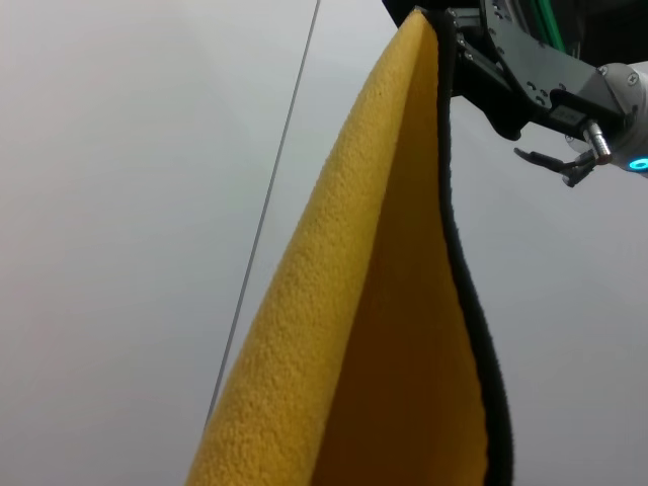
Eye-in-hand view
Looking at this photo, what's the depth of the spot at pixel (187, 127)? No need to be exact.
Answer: Estimated at 24 inches.
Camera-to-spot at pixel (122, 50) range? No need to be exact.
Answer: Depth: 21 inches.
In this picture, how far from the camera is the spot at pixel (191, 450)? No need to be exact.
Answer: I'd estimate 23 inches.
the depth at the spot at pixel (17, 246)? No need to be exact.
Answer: That's 18 inches.
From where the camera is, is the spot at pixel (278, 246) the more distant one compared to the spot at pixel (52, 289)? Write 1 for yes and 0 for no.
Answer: 1
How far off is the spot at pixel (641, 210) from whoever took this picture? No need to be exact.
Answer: Roughly 35 inches.
